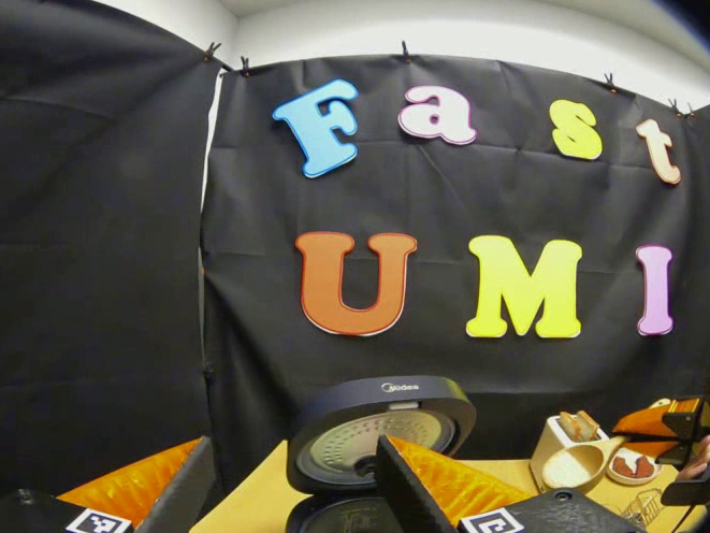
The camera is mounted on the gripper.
pixel [550, 192]-pixel [360, 455] closer to camera = Pixel [360, 455]
nearer to lens (pixel [511, 427] / pixel [276, 82]) = Pixel [511, 427]
depth of pixel [321, 238] = 37 inches
pixel [241, 97] depth (from camera) = 38 inches
camera depth of pixel [501, 186] = 35 inches
